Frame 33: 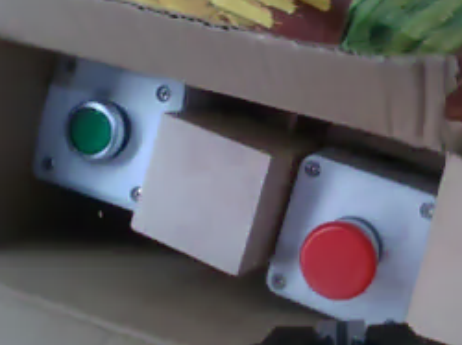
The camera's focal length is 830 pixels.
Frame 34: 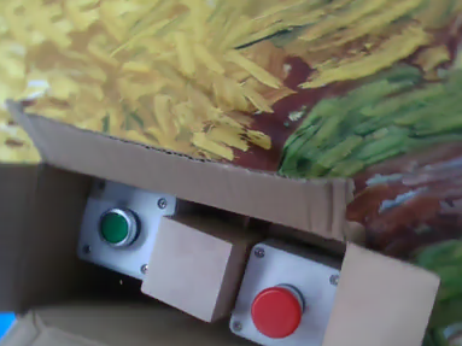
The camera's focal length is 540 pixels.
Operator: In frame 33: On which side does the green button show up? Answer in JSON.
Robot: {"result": "left"}
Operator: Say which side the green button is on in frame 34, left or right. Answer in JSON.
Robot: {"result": "left"}
